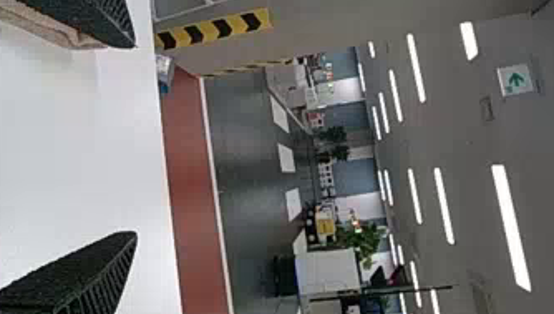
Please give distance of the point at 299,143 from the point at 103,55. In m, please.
10.00 meters
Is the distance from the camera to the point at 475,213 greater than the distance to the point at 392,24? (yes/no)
yes
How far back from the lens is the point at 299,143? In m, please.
10.43 meters
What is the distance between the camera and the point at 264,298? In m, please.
4.25 meters
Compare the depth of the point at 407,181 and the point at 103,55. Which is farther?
the point at 407,181
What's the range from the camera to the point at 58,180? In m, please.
0.37 meters
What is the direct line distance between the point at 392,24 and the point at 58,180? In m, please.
2.59 meters
